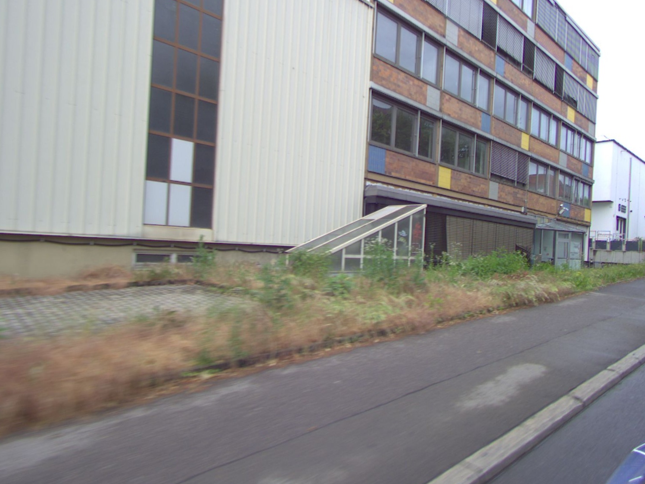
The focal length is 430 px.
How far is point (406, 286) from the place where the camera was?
771 cm

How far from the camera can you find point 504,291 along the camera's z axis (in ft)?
28.6

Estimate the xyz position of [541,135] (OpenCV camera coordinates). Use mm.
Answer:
(13896, -6520, 27842)

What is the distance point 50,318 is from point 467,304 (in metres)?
6.73

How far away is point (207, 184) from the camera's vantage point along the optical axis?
11998mm

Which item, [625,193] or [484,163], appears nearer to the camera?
[484,163]

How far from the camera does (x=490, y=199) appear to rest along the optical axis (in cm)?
2320

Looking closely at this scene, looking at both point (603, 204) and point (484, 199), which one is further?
point (603, 204)

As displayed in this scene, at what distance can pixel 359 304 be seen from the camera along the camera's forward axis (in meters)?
7.32

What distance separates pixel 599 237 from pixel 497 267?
106 ft

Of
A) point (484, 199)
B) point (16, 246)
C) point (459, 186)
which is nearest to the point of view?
point (16, 246)

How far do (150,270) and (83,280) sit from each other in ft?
4.86

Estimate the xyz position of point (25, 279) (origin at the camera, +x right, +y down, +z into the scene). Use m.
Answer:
(-6.35, 0.78, 8.86)

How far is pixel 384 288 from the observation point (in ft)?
24.9

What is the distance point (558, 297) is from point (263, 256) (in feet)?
26.3

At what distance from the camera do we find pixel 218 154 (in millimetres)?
12091

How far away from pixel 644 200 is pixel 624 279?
39111 mm

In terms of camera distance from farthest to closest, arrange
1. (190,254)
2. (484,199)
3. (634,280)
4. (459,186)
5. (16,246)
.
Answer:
(484,199), (459,186), (634,280), (190,254), (16,246)

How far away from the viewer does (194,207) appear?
38.6 feet

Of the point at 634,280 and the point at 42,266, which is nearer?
the point at 42,266

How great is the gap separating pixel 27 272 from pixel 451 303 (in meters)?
8.85

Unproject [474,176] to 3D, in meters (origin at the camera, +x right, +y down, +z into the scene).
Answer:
(7.63, -3.17, 22.00)

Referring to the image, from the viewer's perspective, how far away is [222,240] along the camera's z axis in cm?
1225
